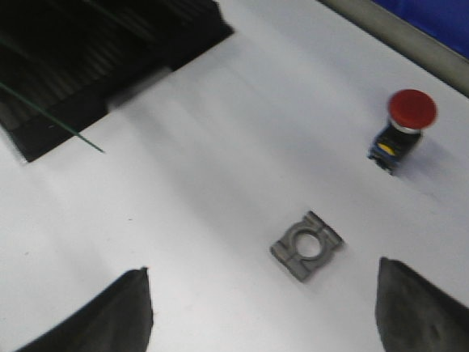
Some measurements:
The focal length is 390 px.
<question>Compute the displacement from the fingertips to the black slotted plastic rack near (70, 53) in the end-effector frame. (Unit: mm) Roughly is fine. Spell it out.</question>
<answer>Left by one hundred eighty-seven millimetres, then up by fifty-five millimetres, then forward by three hundred twenty-four millimetres</answer>
